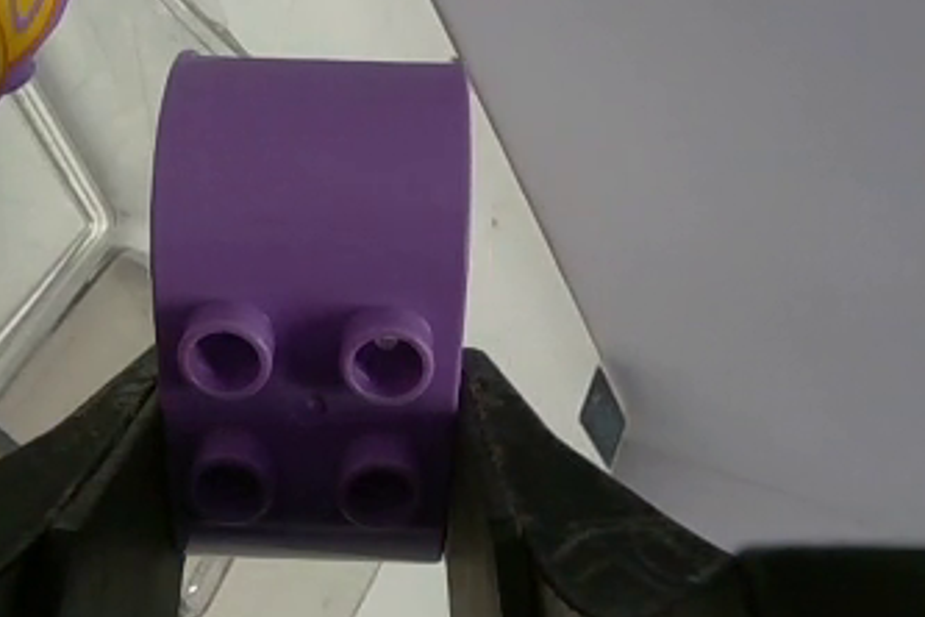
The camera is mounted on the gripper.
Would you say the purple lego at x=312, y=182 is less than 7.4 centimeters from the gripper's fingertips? Yes.
